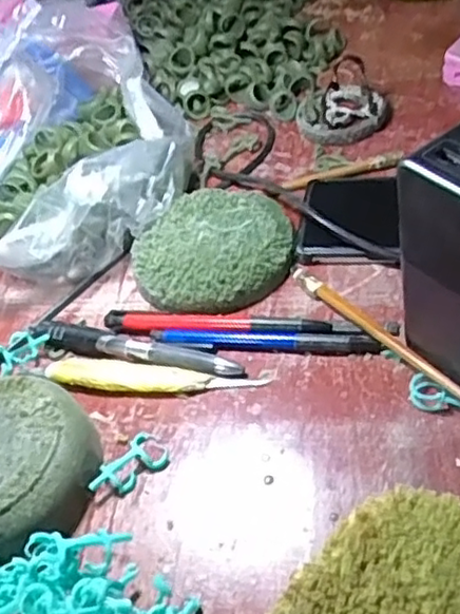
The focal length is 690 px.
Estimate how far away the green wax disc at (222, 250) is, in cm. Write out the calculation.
Edge pixels: (131, 250), (294, 250)
Physical span ~ 10.7 cm
Span in pixels = 294 - 131 = 163 px
Distance from the camera = focal length * physical span / span in pixels = 690 * 10.7 / 163 = 45.3 cm
